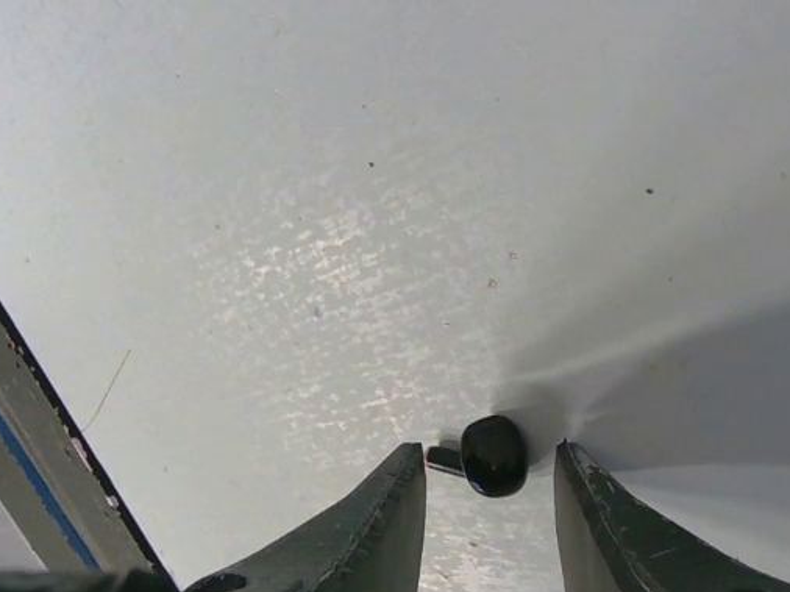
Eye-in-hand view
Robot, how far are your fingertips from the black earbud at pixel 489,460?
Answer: 0.2 in in a straight line.
